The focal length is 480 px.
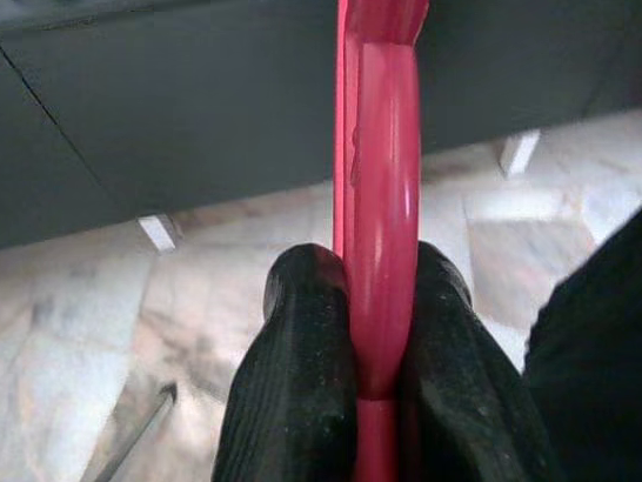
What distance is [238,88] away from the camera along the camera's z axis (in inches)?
21.91

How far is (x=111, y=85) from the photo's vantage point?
51.8 cm

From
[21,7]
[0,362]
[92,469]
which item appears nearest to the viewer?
[21,7]

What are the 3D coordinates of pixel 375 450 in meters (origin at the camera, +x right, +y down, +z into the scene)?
(0.008, 0.029, 0.064)

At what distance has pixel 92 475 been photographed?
2.532 feet

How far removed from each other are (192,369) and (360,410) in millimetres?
844

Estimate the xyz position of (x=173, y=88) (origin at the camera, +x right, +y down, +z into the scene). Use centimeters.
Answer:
(-16.7, -17.3, 53.9)

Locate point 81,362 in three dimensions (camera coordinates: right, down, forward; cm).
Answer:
(-43.7, 22.3, 87.4)

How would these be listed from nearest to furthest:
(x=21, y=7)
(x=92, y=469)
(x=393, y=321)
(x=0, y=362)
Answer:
(x=393, y=321)
(x=21, y=7)
(x=92, y=469)
(x=0, y=362)

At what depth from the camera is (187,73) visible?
1.722 ft

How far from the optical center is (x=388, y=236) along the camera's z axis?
2.45 inches

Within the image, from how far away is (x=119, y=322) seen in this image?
0.910 m

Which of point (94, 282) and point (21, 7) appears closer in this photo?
point (21, 7)

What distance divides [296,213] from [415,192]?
949mm

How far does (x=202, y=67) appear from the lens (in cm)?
52.3

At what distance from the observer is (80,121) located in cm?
55.1

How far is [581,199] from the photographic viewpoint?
3.181ft

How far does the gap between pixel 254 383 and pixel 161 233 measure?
926 millimetres

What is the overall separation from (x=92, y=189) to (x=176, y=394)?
38.5 centimetres

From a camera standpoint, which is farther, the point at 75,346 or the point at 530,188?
the point at 530,188

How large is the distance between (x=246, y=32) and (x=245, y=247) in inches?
21.13

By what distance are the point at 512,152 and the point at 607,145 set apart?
255mm

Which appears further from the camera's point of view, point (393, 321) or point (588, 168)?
point (588, 168)
